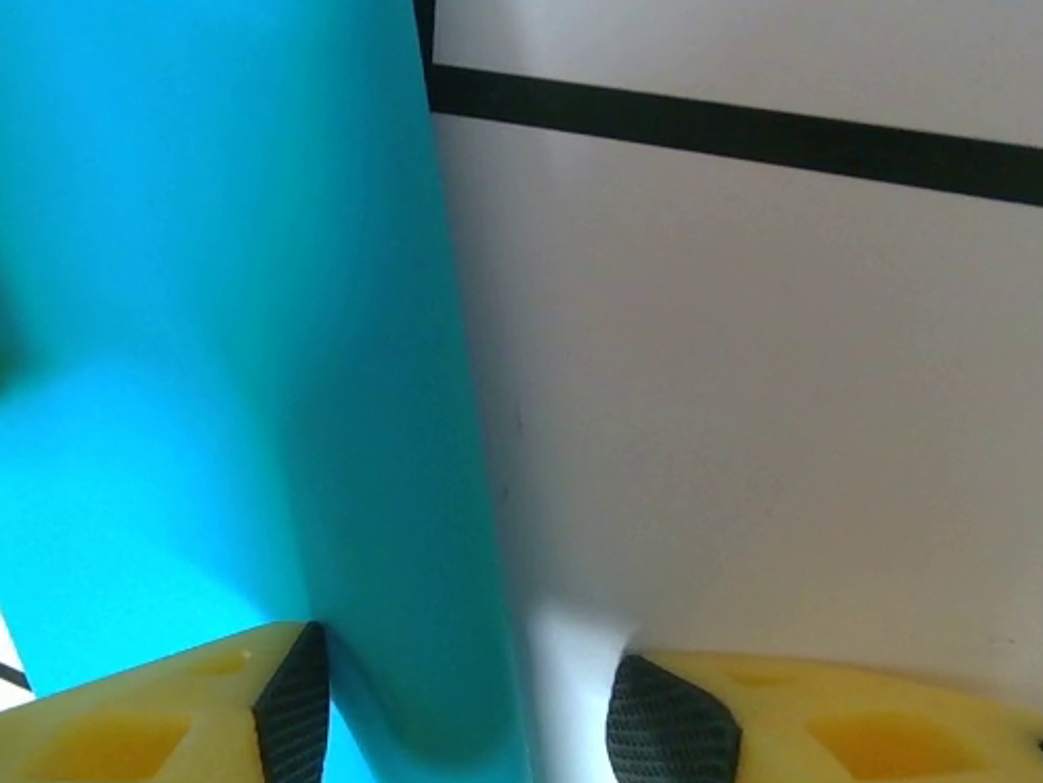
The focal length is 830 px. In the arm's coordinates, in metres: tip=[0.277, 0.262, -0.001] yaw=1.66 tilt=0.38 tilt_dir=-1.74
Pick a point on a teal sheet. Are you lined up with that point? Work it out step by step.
Teal sheet: at (122, 133)
Spot straight below the gripper: (496, 659)
Gap right in the image ≈ -0.031 m
Gap up in the image ≈ 0.058 m
Image right, in the arm's axes = (cos(yaw), sin(yaw)) = (cos(1.66), sin(1.66)) = (-0.089, 0.996)
Image up, in the arm's axes = (-sin(yaw), cos(yaw)) = (-0.996, -0.089)
Move = gap right × image right + gap up × image up = -0.031 × (-0.089, 0.996) + 0.058 × (-0.996, -0.089) = (-0.055, -0.036) m
Goal = tip + move = (0.277, 0.262) + (-0.055, -0.036) = (0.222, 0.226) m
Length of the move = √((-0.055)² + (-0.036)²) = 0.066 m
Lined up (within 0.02 m)? 0.066 ≥ 0.02, so no
